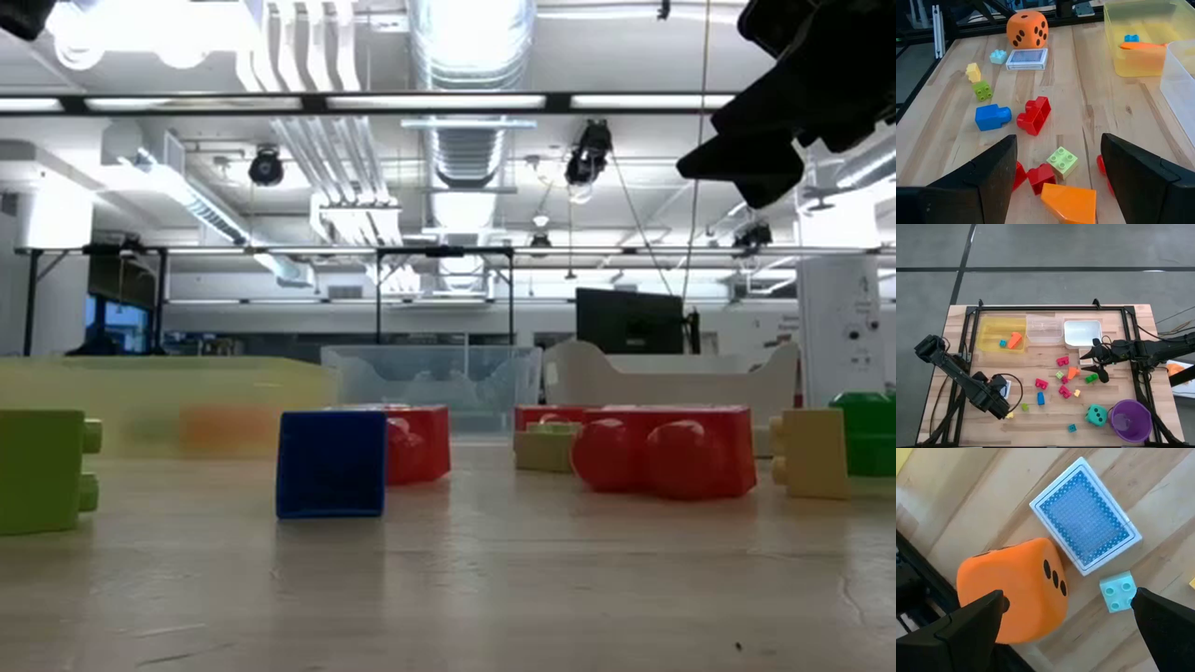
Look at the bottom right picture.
[request] Along the approach vector, what's the offset from the TCP to the blue card box near (1086,513) in cm?
[reply] 9.6
[request] Along the approach vector, what's the offset from the TCP to the orange die near (1013,588) in cm?
[reply] 4.3
[request] Along the approach vector, what's the offset from the TCP to the light blue block near (1118,592) in cm?
[reply] 7.7
[request] need to line up on the blue card box near (1086,513), how much each way
Report lengths in cm. Use signs: + is right and down.
[reply] (2.4, -3.4)
[request] Is the light blue block near (1118,592) left or right of the gripper, and by how much in cm? Positive means right.
[reply] 5.7
[request] I'm aiming for the orange die near (1013,588): left or right from here?
[reply] left
